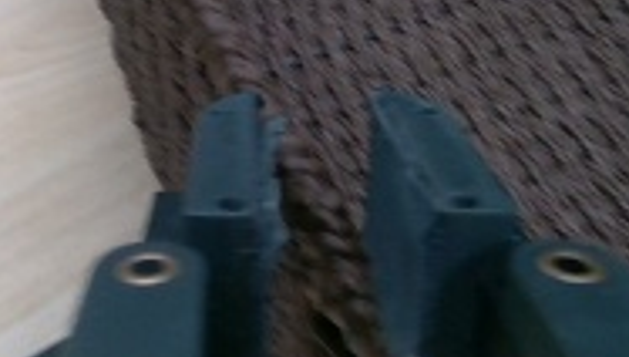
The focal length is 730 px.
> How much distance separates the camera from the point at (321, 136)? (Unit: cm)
25.3 cm
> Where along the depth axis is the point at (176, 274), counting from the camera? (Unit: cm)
6.9 cm
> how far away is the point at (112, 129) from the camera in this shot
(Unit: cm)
26.2 cm
